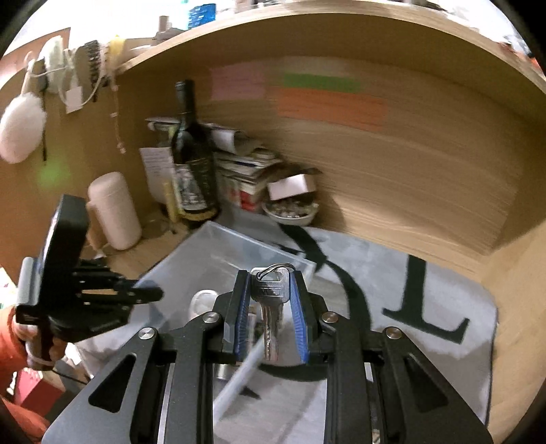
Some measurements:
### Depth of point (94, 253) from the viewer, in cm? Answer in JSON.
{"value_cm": 31.8}

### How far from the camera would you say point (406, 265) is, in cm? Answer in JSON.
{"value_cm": 31.5}

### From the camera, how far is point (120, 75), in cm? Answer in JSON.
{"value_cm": 25.2}

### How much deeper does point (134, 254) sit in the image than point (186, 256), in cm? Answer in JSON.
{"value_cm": 9.3}

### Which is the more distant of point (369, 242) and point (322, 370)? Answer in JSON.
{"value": "point (369, 242)"}

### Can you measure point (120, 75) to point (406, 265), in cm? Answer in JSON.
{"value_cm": 65.1}

